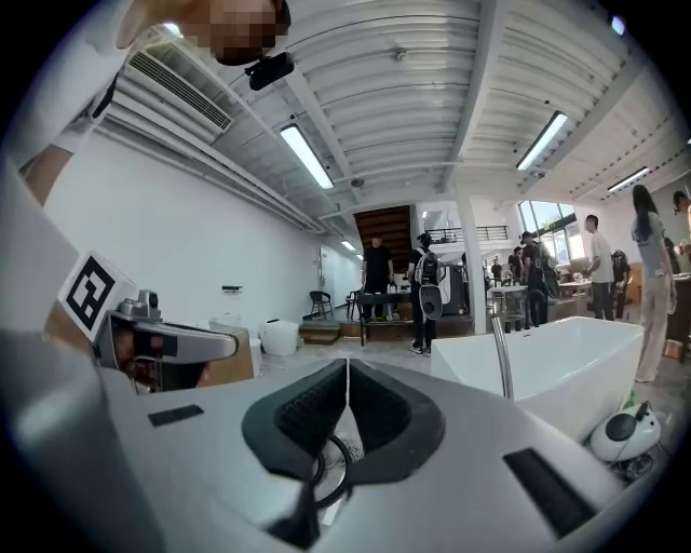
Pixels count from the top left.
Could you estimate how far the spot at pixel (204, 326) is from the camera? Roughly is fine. 1.1 m
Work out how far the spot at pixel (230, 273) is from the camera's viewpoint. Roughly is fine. 2.0 m
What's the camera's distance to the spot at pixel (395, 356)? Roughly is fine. 2.1 m
